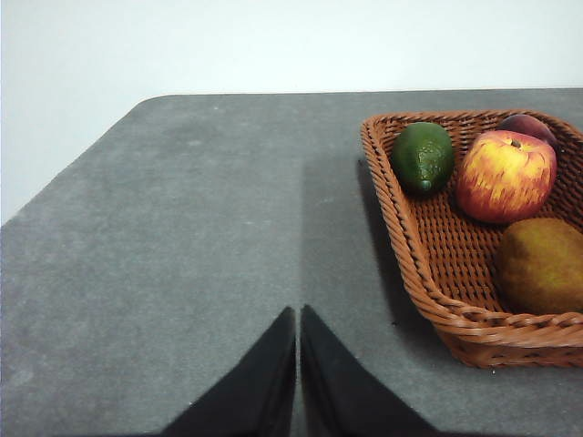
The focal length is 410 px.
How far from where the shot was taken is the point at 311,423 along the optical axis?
0.349 feet

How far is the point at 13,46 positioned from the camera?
2.121ft

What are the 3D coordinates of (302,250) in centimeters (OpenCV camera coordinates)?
(0.4, 2.6, 33.8)

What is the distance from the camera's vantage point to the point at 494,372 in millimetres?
240

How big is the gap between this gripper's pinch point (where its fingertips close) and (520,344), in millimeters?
122

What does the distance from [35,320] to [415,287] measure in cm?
25.0

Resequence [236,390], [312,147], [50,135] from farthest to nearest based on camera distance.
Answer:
[50,135], [312,147], [236,390]

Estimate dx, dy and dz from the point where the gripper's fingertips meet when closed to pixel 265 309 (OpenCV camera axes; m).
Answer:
(-0.024, 0.032, 0.161)

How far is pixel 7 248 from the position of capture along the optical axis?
347 mm

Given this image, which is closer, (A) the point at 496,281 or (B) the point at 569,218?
(A) the point at 496,281

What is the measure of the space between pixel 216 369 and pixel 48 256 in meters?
0.190

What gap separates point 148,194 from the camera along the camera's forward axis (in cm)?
42.2

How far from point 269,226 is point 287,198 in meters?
0.051

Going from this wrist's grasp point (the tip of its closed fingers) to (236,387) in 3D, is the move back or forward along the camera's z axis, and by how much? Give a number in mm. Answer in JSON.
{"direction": "back", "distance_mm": 44}

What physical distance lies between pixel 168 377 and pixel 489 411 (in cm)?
17.8

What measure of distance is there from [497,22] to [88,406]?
72.5 cm

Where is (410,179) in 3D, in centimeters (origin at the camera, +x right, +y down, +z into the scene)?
(9.8, -3.4, 36.1)

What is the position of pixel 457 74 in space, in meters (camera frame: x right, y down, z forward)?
(0.265, -0.241, 0.692)

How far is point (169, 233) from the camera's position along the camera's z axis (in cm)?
36.3

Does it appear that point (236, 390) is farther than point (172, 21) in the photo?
No

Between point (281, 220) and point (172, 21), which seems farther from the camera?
point (172, 21)

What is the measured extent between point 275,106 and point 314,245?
0.365 m

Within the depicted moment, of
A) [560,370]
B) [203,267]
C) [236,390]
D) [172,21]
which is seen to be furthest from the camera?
[172,21]

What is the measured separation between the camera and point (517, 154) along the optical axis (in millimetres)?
306

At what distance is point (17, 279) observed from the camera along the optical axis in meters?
0.316

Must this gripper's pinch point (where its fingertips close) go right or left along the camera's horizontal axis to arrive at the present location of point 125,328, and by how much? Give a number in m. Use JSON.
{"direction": "left", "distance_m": 0.115}

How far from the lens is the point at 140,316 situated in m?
0.281
